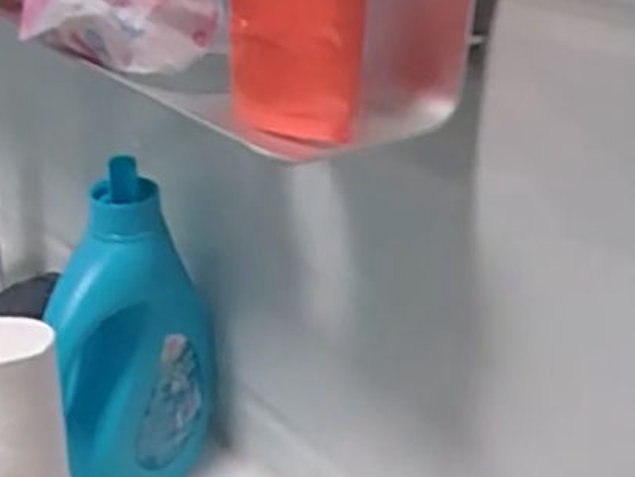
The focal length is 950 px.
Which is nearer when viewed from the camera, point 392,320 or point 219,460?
point 392,320

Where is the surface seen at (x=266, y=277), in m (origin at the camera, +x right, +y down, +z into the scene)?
(-0.034, 0.026, 0.623)

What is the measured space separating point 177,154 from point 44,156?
8.16 inches

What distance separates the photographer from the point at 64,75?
79.5 cm

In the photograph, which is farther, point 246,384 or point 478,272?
point 246,384

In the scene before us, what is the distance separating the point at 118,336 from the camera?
0.576 m

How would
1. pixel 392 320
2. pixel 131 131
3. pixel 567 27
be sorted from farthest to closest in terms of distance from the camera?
pixel 131 131, pixel 392 320, pixel 567 27

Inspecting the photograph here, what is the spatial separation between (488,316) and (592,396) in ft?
0.246

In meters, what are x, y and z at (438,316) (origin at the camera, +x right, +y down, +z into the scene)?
(0.065, 0.042, 0.515)

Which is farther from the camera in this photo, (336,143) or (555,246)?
(555,246)

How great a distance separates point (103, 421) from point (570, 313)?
0.956ft

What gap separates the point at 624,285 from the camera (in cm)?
46.6

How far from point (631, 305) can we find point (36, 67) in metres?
0.558

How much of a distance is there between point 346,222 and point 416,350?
87 millimetres

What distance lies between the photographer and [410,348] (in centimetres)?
53.9

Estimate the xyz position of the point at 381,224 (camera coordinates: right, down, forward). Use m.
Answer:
(0.032, -0.007, 0.487)

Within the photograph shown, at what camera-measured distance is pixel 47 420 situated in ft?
1.479

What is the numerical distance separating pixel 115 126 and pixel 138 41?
353 mm

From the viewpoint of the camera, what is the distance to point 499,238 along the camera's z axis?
46.0 centimetres

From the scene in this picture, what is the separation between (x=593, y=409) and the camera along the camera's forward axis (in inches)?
20.60

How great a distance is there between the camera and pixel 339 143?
1.256 feet

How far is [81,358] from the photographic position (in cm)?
58.2

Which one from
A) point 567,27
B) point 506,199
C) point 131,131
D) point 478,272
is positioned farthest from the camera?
point 131,131
